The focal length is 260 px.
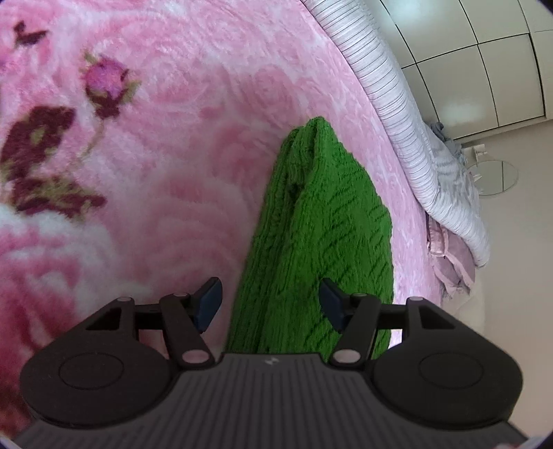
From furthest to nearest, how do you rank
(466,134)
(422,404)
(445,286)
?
(466,134) → (445,286) → (422,404)

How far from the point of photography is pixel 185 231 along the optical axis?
0.486 ft

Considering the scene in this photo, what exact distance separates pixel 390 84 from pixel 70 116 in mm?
751

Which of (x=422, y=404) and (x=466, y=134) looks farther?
(x=466, y=134)

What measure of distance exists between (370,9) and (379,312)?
7.363 ft

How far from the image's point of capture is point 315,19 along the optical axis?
19.93 inches

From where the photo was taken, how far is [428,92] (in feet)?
5.741

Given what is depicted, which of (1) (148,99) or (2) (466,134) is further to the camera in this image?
(2) (466,134)

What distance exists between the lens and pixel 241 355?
2.39 inches

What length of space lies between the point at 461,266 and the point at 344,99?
0.985 m

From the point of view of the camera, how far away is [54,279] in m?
0.082

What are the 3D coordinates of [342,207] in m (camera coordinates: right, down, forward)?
(0.062, -0.011, 0.215)

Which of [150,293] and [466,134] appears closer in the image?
[150,293]

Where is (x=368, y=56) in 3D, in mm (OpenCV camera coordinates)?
(264, -443, 554)

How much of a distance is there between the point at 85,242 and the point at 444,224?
1151 millimetres

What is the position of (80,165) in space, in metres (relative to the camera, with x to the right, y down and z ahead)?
(-0.095, -0.027, 0.101)

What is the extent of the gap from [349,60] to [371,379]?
28.68 inches

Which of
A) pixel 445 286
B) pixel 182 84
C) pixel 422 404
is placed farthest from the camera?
pixel 445 286

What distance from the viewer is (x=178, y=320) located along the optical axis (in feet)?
0.258

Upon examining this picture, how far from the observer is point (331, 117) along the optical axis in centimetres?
40.7

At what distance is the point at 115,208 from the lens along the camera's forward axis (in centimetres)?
11.5

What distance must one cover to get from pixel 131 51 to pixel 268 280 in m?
0.189

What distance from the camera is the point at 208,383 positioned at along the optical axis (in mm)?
50
